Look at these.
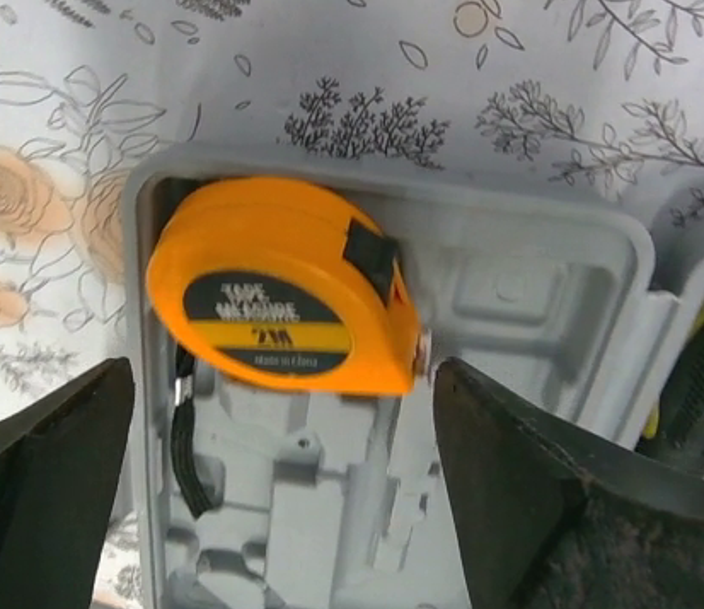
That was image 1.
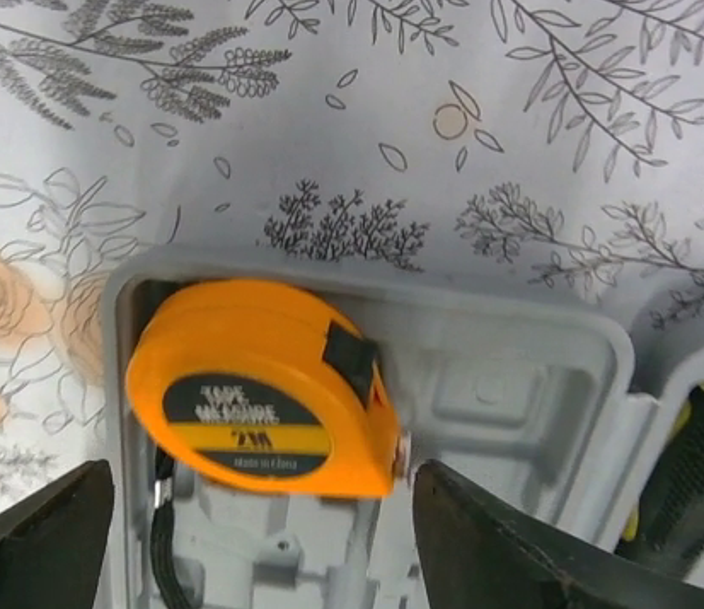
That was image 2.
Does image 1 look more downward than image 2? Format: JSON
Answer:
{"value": "yes"}
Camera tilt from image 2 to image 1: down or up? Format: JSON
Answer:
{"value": "down"}
